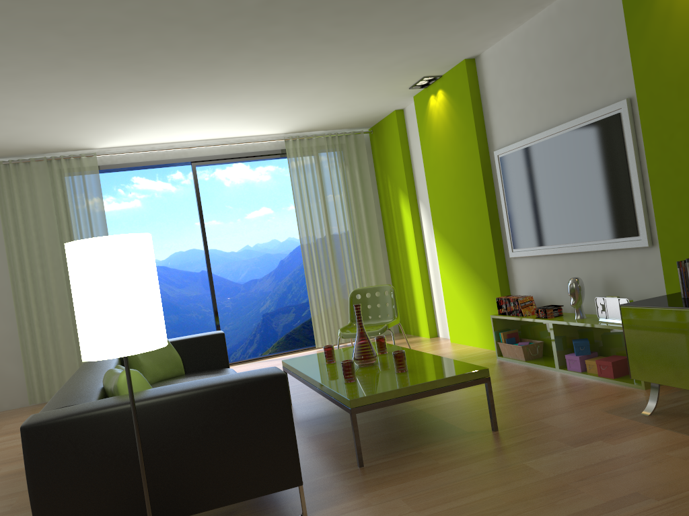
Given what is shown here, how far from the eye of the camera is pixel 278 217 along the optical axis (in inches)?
524

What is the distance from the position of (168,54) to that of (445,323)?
401cm

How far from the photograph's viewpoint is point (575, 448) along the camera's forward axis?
111 inches

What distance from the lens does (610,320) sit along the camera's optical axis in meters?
3.91

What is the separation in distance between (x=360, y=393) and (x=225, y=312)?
408 inches

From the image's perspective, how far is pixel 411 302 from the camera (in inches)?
281

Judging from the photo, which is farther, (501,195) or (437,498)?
(501,195)

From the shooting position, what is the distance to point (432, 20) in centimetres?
425

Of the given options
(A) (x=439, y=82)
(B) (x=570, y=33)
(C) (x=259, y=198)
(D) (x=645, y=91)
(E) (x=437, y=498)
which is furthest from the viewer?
(C) (x=259, y=198)

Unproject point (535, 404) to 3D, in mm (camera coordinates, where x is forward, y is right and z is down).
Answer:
(3634, 1162, 891)

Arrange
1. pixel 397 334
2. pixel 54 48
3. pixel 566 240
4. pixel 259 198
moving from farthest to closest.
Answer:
1. pixel 259 198
2. pixel 397 334
3. pixel 566 240
4. pixel 54 48

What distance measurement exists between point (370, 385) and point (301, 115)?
12.8 feet

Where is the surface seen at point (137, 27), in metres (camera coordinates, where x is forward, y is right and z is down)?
(3.63, -1.26, -1.41)

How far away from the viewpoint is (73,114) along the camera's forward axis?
16.9ft

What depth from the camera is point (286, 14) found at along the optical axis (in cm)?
377

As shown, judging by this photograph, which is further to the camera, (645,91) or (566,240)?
(566,240)

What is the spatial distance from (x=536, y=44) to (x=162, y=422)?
380 cm

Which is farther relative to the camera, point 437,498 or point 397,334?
point 397,334

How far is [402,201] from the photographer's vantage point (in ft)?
22.8

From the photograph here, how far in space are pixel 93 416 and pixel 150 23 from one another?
8.03ft

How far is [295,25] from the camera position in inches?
156

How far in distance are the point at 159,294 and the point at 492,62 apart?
3.96 meters

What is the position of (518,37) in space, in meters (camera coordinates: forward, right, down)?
(4.68, 1.37, -1.73)
